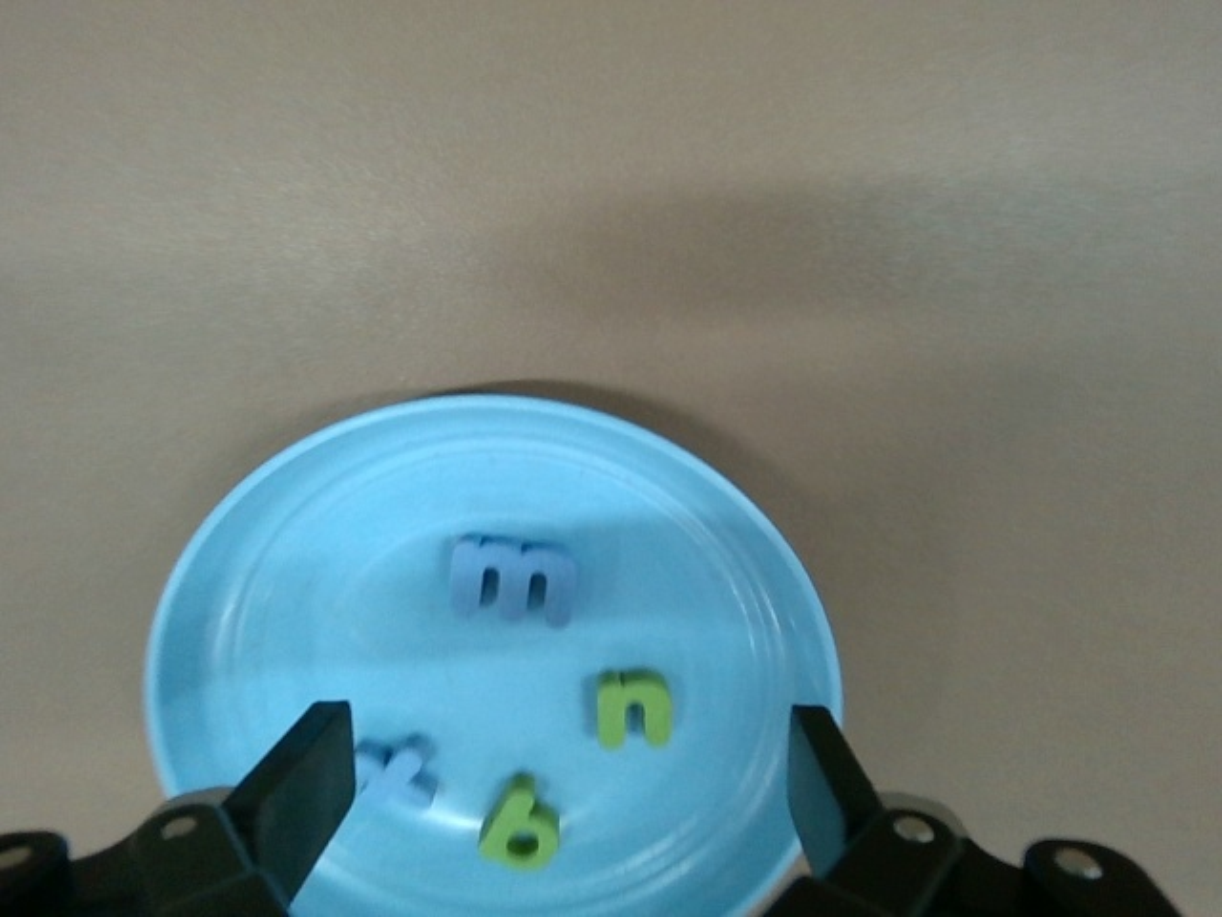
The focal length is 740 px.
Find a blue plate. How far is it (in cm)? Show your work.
Position in the image: (308, 593)
Edges: (149, 656), (835, 656)
Size in the image = 835 - 149 = 686 px
Physical size ≈ 19.2 cm
Distance = focal length * physical size / size in the image = 740 * 19.2 / 686 = 20.7 cm
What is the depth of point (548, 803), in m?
0.245
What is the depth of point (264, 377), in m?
0.210
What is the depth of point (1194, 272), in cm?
21.0
